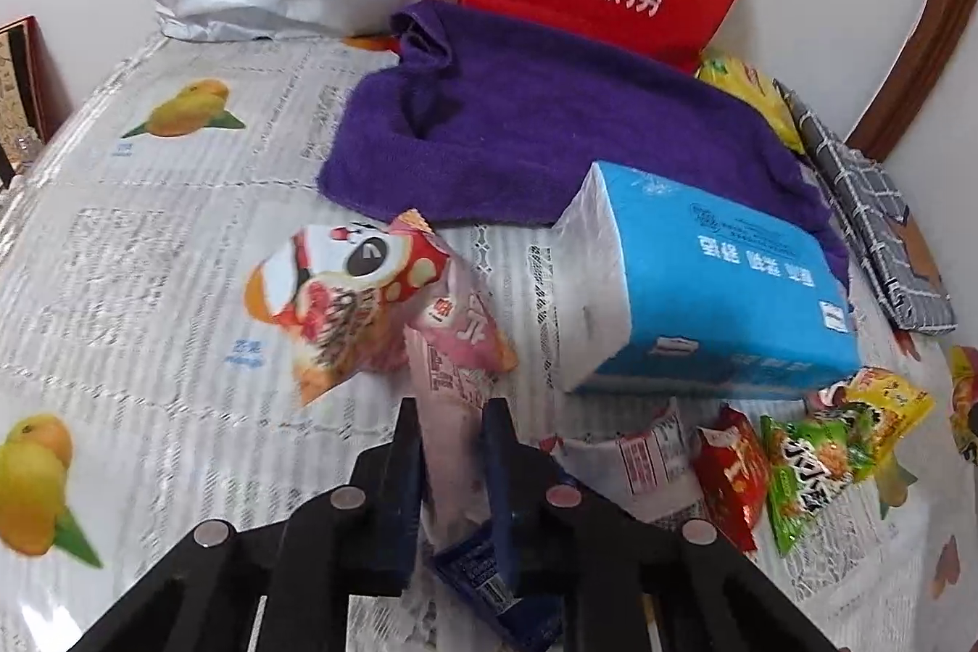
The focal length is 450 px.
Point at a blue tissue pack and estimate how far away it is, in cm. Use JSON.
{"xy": [713, 296], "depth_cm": 14.4}
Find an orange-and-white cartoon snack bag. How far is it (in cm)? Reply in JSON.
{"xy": [343, 303], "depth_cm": 11.9}
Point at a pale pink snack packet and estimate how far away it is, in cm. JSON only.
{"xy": [452, 376], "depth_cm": 12.5}
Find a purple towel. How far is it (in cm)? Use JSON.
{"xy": [553, 136], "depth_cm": 27.1}
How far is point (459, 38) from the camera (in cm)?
31.4
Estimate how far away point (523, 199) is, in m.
0.205
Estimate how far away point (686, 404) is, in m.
0.181
